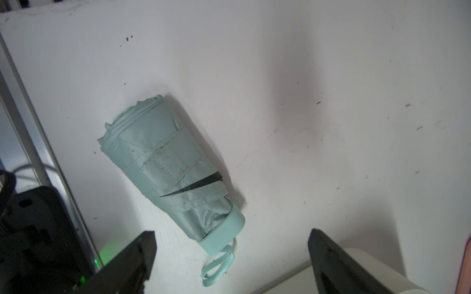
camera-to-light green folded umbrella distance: 0.14 metres
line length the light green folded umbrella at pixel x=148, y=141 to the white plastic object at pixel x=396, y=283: 0.28 metres
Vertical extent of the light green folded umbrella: 0.04 metres
